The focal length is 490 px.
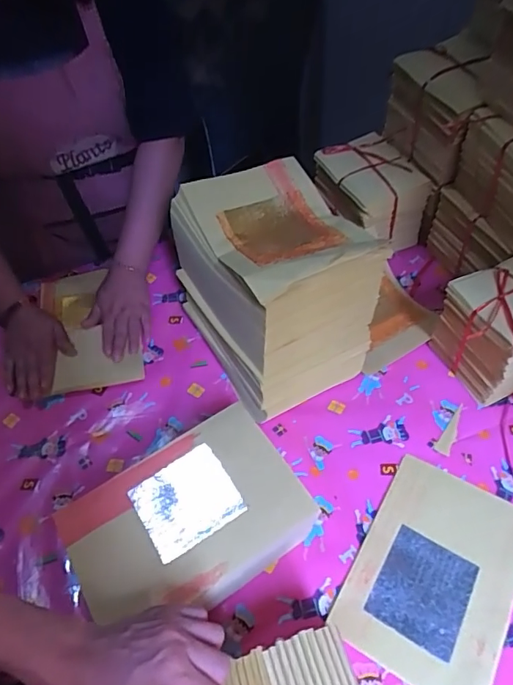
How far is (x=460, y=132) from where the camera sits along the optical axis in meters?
0.66

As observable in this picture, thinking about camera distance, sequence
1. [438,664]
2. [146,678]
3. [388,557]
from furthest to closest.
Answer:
[388,557]
[438,664]
[146,678]

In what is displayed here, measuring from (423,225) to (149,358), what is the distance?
49.3cm

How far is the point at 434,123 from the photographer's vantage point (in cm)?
72.5

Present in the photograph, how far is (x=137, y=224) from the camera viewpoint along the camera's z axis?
859mm

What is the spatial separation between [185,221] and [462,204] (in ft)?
1.37

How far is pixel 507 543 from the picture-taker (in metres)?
0.55

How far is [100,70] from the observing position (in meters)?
0.69

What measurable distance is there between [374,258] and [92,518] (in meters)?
0.40

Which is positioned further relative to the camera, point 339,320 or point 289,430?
point 289,430

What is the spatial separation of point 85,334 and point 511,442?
0.61m

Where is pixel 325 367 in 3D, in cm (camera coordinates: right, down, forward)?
(8.7, 3.2, 61.7)

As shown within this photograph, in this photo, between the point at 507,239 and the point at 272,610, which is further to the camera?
the point at 507,239

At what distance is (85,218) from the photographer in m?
0.82

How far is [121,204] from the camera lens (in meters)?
0.83

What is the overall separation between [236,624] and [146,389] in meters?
0.32

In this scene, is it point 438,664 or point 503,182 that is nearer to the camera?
point 438,664

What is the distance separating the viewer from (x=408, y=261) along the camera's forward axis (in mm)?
827

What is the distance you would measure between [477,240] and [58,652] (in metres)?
0.70

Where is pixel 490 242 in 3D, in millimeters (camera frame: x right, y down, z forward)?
(335, -143, 699)

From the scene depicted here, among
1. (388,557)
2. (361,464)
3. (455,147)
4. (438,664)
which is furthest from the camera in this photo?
(455,147)

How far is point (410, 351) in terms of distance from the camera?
700 mm

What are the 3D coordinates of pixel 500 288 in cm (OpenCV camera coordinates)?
(30.0, -6.6, 60.2)
